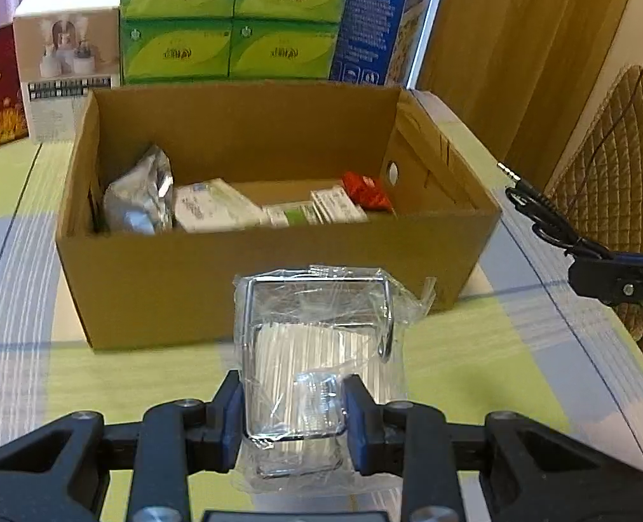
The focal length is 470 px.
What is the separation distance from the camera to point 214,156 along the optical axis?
1.591 ft

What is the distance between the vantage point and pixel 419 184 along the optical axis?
476mm

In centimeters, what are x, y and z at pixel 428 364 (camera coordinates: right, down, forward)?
(9.4, 8.9, 40.7)

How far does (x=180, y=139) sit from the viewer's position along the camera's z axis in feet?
1.50

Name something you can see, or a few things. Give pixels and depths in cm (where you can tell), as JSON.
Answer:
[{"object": "open cardboard box", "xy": [200, 283], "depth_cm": 32.0}, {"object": "silver foil pouch", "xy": [136, 195], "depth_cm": 40.5}, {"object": "white box", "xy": [64, 72], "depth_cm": 45.9}, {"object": "wire rack", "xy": [319, 354]}, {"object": "blue milk carton", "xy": [391, 8], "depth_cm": 49.7}, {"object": "red packet", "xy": [365, 190], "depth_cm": 51.3}]

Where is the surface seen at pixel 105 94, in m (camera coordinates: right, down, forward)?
(-0.200, -0.158, 0.397)

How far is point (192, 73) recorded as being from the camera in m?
0.50

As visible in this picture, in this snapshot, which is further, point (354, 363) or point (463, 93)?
point (463, 93)

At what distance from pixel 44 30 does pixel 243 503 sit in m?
0.50

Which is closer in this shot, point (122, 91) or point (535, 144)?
point (122, 91)

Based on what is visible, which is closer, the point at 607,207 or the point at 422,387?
the point at 422,387

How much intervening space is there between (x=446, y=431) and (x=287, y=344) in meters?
0.07

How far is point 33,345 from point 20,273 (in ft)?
0.28

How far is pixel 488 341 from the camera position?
1.434 ft

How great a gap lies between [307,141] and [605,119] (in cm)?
80.6

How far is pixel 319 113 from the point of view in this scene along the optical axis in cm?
47.7

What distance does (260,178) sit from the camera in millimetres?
515

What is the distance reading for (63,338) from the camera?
34.8 cm
